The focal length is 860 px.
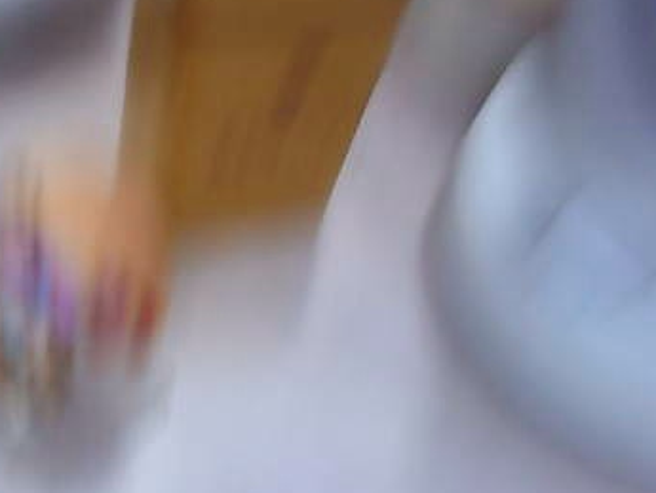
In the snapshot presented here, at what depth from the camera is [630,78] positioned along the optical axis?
0.357 meters

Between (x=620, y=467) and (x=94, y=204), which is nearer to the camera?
(x=94, y=204)

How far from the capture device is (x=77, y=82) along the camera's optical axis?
0.416m

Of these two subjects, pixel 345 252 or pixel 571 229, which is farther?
pixel 345 252

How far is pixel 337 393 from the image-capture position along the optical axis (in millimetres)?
347

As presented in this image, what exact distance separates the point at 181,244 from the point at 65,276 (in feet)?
0.402

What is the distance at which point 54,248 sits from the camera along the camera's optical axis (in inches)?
9.26

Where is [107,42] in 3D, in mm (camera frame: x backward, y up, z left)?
(-438, 103, 111)

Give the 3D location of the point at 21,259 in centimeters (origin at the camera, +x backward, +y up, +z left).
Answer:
(-23.7, -0.3, 8.6)

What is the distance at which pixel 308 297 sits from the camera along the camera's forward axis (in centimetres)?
37.2

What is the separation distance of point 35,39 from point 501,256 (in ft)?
0.818

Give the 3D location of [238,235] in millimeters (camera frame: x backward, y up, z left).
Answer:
(-365, 5, 38)

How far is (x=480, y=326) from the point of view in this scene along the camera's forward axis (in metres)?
0.349

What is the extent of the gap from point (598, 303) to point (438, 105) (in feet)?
0.532

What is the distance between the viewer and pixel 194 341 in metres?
0.343

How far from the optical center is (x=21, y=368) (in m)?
0.267

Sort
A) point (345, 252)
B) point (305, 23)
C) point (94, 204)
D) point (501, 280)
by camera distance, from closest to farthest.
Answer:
point (94, 204) → point (305, 23) → point (501, 280) → point (345, 252)

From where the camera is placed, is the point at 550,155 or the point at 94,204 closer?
the point at 94,204

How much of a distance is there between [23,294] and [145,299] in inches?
1.40

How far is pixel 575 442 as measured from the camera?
34.3cm

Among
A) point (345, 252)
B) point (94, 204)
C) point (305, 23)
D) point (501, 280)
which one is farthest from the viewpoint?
point (345, 252)

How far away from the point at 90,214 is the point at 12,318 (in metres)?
0.042

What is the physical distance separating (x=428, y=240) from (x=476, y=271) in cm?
5.9
